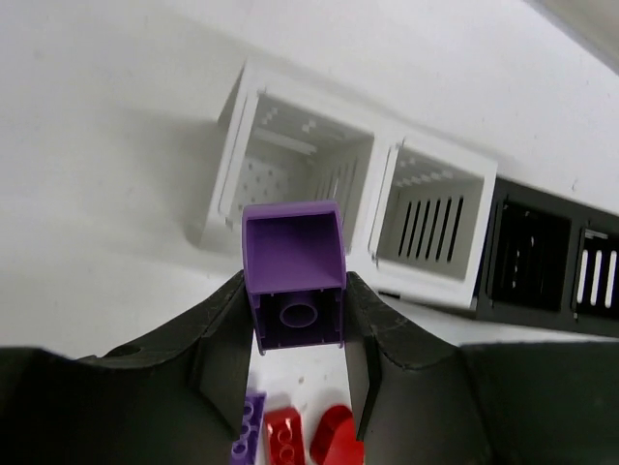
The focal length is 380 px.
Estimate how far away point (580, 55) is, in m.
0.493
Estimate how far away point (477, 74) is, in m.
0.429
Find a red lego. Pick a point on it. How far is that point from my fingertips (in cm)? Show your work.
Where the fingertips would meet: at (297, 279), depth ≈ 14.9 cm
Red lego: at (282, 423), depth ≈ 32.9 cm
Ahead = object depth - fingertip depth = 32.9 - 14.9 = 18.0 cm
Right of the fingertips ≈ -2.0 cm
Down from the fingertips ≈ 14.6 cm
Total distance = sqrt(ahead^2 + right^2 + down^2) = sqrt(18.0^2 + (-2.0)^2 + 14.6^2) = 23.3 cm
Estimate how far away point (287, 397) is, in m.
0.352
